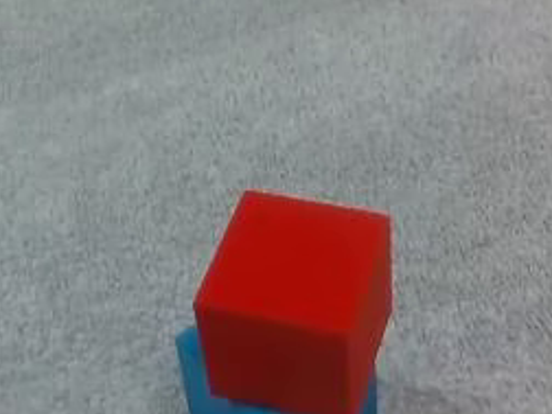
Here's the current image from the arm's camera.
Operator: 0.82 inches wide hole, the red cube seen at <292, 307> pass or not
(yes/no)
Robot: no
